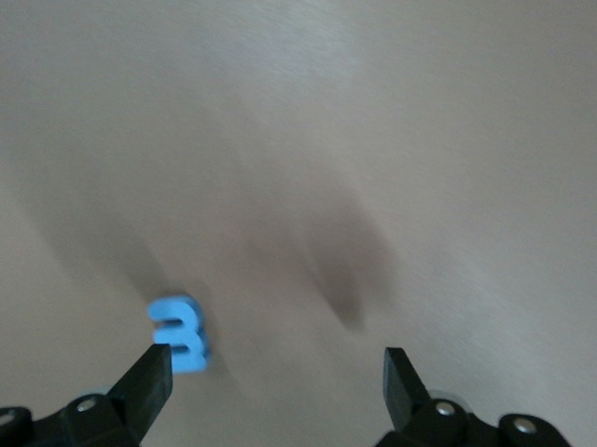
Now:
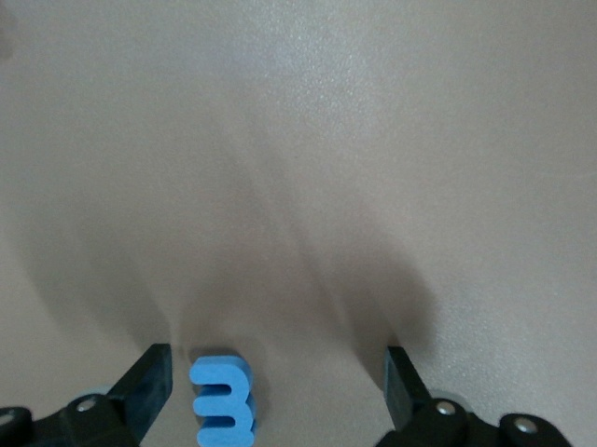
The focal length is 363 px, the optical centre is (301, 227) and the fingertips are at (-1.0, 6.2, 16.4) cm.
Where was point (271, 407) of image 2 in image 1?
[220, 337]
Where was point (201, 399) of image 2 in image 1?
[160, 332]
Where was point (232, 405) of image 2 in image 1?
[186, 336]
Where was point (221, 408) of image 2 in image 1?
[177, 338]
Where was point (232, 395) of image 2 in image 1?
[185, 328]
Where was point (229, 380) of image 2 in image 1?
[181, 316]
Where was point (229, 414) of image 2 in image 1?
[184, 343]
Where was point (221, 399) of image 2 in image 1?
[176, 332]
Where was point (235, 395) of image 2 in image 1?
[188, 328]
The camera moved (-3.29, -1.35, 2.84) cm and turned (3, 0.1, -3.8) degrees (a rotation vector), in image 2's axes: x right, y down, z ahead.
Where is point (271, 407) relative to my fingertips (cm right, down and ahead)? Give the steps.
Same point in image 1: (220, 337)
Lens distortion: small
Without the rotation = (220, 337) rotated by (-3, -0.1, 3.8) degrees = (210, 352)
Shift in x = 210 − 271 = -61 px
Pixels from centre = 210 − 301 = -91 px
Depth = (focal length × move right − pixels from centre × move ahead) / shift = (363 × (-3.29) − (-91) × 2.84) / (-61) = (-1194.27 − (-258.44)) / (-61) = -935.83 / (-61) = 15.3 cm
Right of the camera = (x − centre x) × depth / focal length = (271 − 301) × 15.3 / 363 = -1.3 cm
Down from the camera = (y − centre y) × depth / focal length = (407 − 227) × 15.3 / 363 = 7.6 cm
From the fingertips = (right, down, depth) − fingertips = (-1.3, 7.6, 15.3) − (-1.0, 6.2, 16.4) = (-0.3, 1.4, -1.1) cm
Is that point where the fingertips would close? maybe
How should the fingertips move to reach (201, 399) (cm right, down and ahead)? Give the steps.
Same point in image 1: (160, 332)
Lens distortion: small
Without the rotation = (160, 332) rotated by (-3, -0.1, 3.8) degrees = (150, 343)
Shift in y = 343 − 399 = -56 px
Pixels from centre = 343 − 227 = 116 px
Depth = (focal length × move down − pixels from centre × move ahead) / shift = (363 × (-1.35) − 116 × 2.84) / (-56) = (-490.05 − 329.44) / (-56) = -819.49 / (-56) = 14.6 cm
Right of the camera = (x − centre x) × depth / focal length = (201 − 301) × 14.6 / 363 = -4.0 cm
Down from the camera = (y − centre y) × depth / focal length = (399 − 227) × 14.6 / 363 = 6.9 cm
From the fingertips = (right, down, depth) − fingertips = (-4.0, 6.9, 14.6) − (-1.0, 6.2, 16.4) = (-3.0, 0.7, -1.8) cm
Is that point where the fingertips would close? maybe
